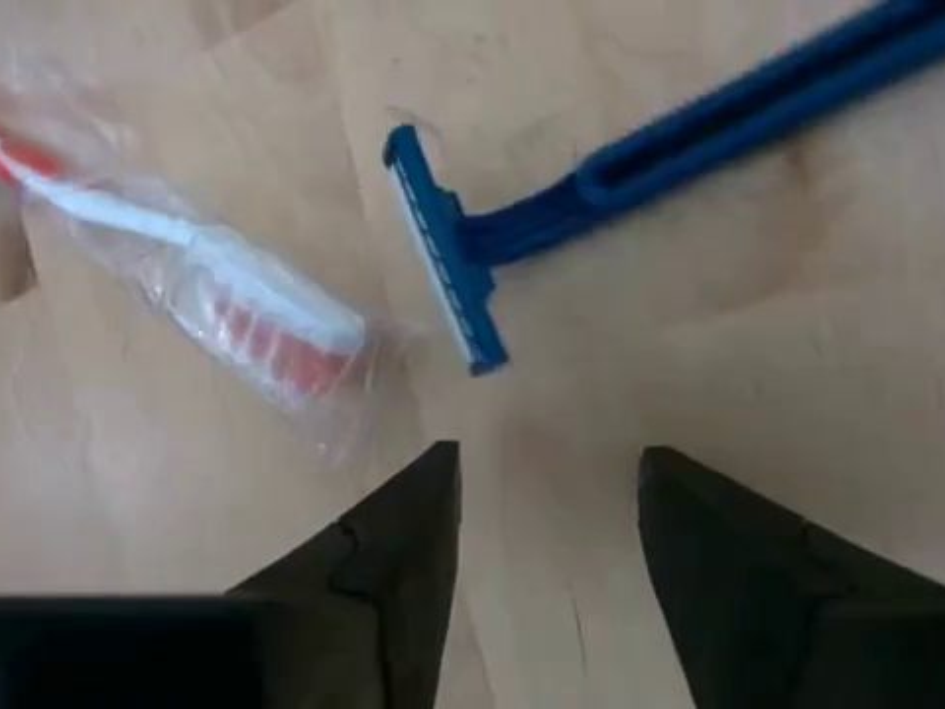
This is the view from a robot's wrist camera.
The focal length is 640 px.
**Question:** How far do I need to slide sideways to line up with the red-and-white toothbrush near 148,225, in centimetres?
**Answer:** 8.6 centimetres to the left, more or less.

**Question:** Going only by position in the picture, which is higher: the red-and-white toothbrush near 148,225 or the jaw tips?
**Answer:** The red-and-white toothbrush near 148,225 is higher in the picture.

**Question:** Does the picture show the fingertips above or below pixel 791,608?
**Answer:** The fingertips appear above pixel 791,608 in the picture.

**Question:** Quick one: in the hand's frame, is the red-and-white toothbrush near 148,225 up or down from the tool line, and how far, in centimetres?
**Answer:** You'd move 3.4 centimetres up.

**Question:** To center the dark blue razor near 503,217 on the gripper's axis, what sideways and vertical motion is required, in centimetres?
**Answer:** Move the gripper 0.8 centimetres to the left and 4.0 centimetres up.

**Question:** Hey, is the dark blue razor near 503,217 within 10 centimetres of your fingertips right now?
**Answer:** Yes

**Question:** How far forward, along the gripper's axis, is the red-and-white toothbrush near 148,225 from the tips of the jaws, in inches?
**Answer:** Approx. 1.8 inches.

